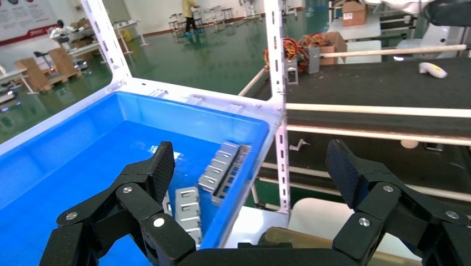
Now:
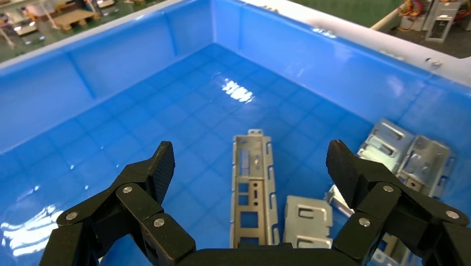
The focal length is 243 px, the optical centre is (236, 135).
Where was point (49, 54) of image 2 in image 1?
[12, 150]
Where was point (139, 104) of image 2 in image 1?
[79, 169]
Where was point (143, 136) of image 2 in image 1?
[86, 186]
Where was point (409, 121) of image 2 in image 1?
[236, 139]
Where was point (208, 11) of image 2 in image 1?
[117, 103]
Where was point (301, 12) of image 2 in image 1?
[181, 89]
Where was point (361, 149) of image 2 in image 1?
[213, 159]
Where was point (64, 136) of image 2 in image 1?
[27, 202]
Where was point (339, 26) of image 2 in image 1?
[205, 94]
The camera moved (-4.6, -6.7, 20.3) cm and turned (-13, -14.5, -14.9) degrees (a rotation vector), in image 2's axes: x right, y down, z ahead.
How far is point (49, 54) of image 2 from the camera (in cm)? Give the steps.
Same point in image 1: (12, 150)
Lens distortion: small
Corrected for the turn = (12, 150) rotated by (13, 14.5, 14.9) degrees = (110, 54)
Disparity in x = 110 - 49 = 61 px
Pixels from centre = 110 - 236 = -126 px
Depth = (focal length · move right - pixels from centre · move ahead) / disparity = (243 · (-4.6) - (-126) · 20.3) / 61 = (-1117.8 - (-2557.8)) / 61 = 1440 / 61 = 23.6 cm
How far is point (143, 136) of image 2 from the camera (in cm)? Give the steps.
Same point in image 1: (86, 186)
Lens distortion: small
Corrected for the turn = (86, 186) rotated by (13, 14.5, 14.9) degrees = (161, 100)
Disparity in y = 100 - 136 = -36 px
Pixels from centre = 100 - 135 = -35 px
Depth = (focal length · move down - pixels from centre · move ahead) / disparity = (243 · (-6.7) - (-35) · 20.3) / (-36) = (-1628.1 - (-710.5)) / (-36) = -917.6 / (-36) = 25.5 cm
